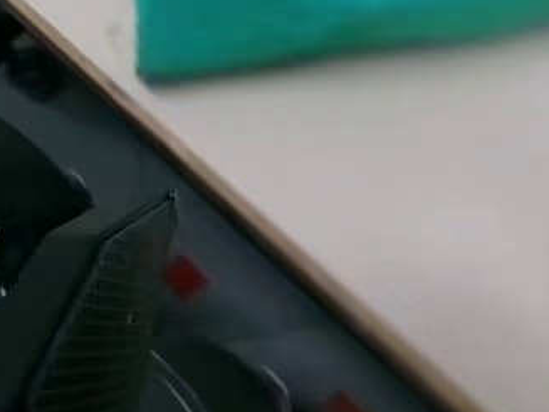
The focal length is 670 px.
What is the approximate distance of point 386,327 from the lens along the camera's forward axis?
119 millimetres

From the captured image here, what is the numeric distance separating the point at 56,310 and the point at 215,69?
0.090 metres

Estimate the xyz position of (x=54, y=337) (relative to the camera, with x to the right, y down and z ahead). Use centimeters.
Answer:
(-2.0, 1.2, 6.6)

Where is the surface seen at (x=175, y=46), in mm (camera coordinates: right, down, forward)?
(-21, -35, 145)

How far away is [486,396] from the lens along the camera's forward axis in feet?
0.364

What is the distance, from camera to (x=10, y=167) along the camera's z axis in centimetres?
51.5

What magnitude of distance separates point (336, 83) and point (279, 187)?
2.6cm

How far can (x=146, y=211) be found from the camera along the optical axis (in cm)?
9.5

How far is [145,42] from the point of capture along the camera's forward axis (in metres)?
0.146

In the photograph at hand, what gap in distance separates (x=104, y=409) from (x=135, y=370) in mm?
11

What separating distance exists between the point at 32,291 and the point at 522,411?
0.261 ft

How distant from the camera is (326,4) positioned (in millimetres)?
138

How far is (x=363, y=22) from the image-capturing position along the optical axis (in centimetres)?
13.8

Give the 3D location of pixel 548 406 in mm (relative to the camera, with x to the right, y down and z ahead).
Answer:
(45, 33, 108)

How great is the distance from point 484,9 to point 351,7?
2.9 centimetres

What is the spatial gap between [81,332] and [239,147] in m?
0.076

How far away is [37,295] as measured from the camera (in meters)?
0.071

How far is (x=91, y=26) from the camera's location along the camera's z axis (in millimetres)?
152
